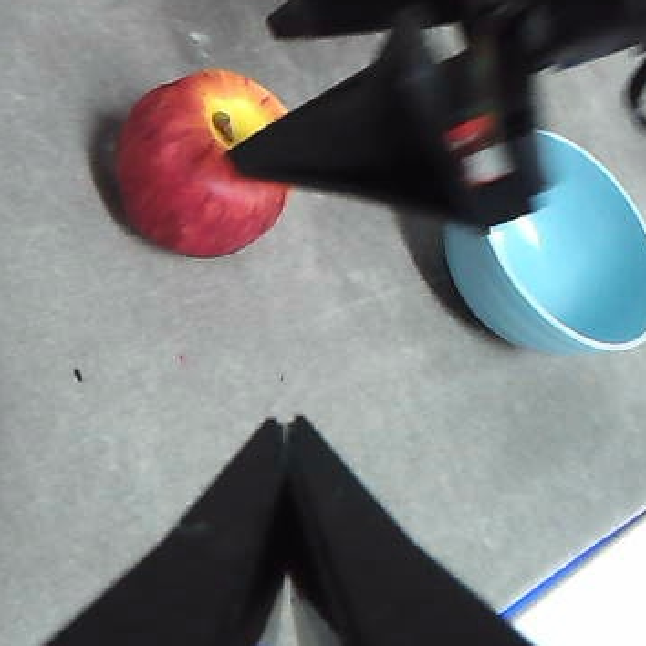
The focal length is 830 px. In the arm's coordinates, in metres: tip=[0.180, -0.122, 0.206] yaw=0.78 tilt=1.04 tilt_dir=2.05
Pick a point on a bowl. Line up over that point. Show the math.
Bowl: pixel (562, 260)
Where the gripper would land: (18, 643)
Error right in the picture ≈ 0.260 m
Error up in the picture ≈ 0.212 m
Picture right, in the arm's axes = (cos(yaw), sin(yaw)) = (cos(0.78), sin(0.78)) = (0.711, 0.703)
Picture up, in the arm's axes = (-sin(yaw), cos(yaw)) = (-0.703, 0.711)
Move = error right × picture right + error up × picture up = 0.260 × (0.711, 0.703) + 0.212 × (-0.703, 0.711) = (0.036, 0.334) m
New position = tip + move = (0.180, -0.122) + (0.036, 0.334) = (0.216, 0.212) m
Distance to move = √(0.036² + 0.334²) = 0.336 m
Lined up already (within 0.02 m)? 0.336 ≥ 0.02, so no
